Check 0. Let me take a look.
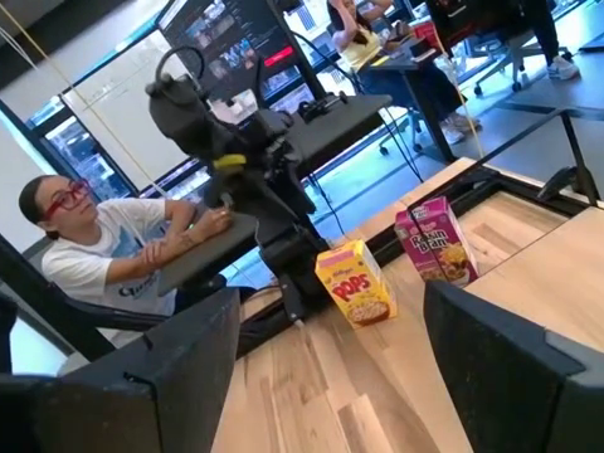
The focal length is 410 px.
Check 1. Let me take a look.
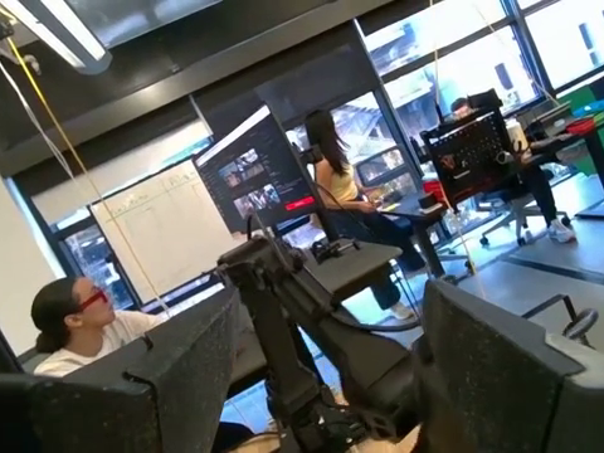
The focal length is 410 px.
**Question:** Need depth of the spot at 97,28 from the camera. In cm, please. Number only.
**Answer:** 291

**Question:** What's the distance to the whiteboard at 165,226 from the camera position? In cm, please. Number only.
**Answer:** 311

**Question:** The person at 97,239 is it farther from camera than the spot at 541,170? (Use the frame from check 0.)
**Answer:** nope

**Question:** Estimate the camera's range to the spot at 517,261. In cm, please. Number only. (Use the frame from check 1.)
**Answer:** 302

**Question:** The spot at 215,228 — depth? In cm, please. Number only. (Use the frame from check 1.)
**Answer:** 319

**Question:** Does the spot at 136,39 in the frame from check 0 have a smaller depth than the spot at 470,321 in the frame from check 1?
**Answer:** nope

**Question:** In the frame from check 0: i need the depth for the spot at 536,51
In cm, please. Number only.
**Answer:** 306

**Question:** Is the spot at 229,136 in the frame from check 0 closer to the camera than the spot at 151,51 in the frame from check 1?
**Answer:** yep

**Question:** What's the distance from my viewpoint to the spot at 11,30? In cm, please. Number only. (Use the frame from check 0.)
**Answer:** 287

